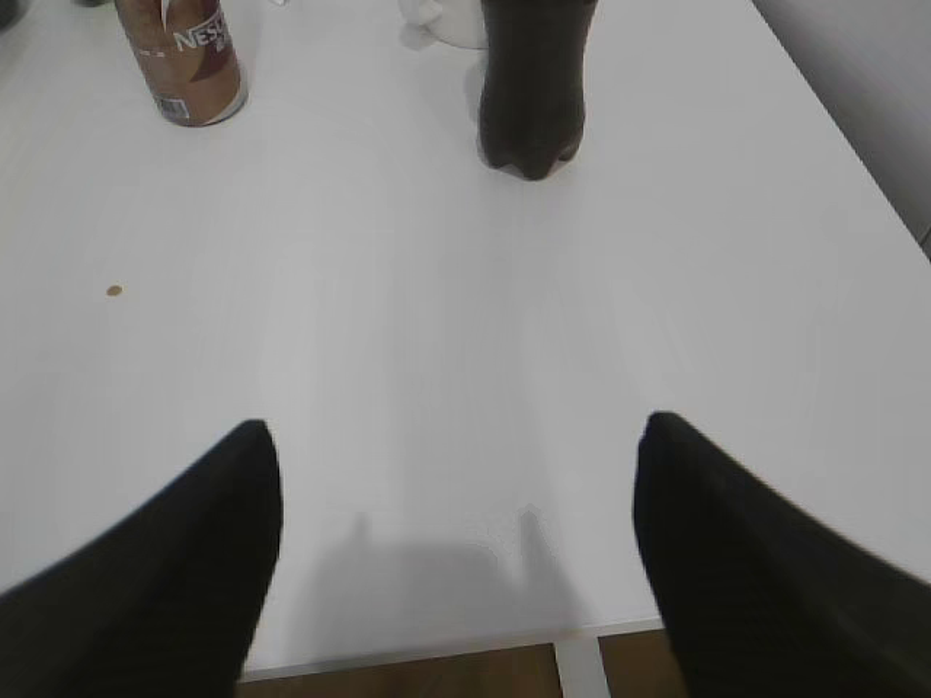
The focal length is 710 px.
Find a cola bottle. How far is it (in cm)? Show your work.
Position in the image: (531, 112)
Opposite edges: (485, 87), (583, 90)
Span in pixels = √((583 − 485)² + (90 − 87)²) = 98 px
Physical span ≈ 5.2 cm
Distance from the camera = focal length × physical span / span in pixels = 710 × 5.2 / 98 = 37.7 cm
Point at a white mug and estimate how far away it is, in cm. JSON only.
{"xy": [454, 21], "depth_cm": 48.3}
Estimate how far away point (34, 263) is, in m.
0.380
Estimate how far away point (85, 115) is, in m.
0.453
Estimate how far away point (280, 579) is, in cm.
28.3
